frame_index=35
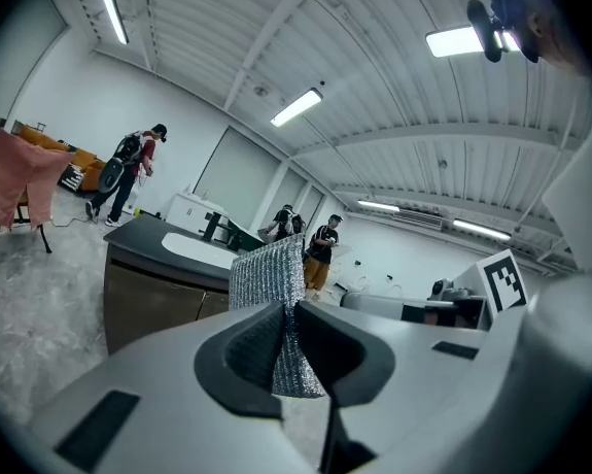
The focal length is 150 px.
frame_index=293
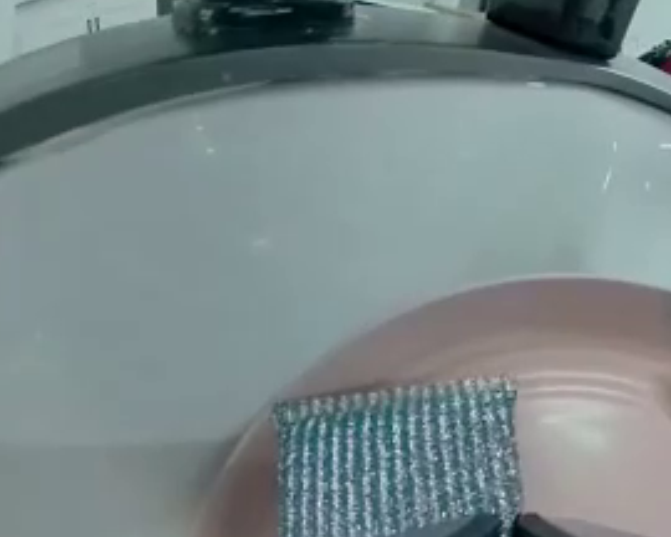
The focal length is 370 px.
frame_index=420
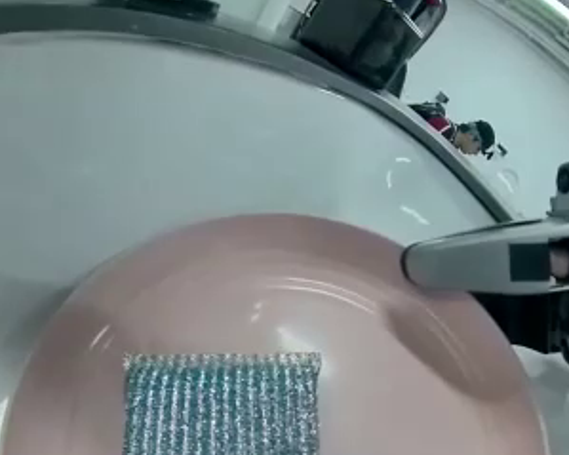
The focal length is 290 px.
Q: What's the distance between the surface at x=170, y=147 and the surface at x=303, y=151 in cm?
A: 10 cm
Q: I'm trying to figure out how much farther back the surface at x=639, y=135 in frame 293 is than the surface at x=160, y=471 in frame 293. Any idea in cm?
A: 5 cm
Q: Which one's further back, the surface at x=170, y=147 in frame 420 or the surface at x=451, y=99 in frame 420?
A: The surface at x=451, y=99 in frame 420
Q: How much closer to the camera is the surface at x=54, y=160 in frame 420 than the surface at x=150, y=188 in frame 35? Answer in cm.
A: 210 cm
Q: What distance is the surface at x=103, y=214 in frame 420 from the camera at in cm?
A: 13 cm
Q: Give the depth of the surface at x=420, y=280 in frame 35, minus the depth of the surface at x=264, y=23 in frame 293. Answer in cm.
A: 324 cm
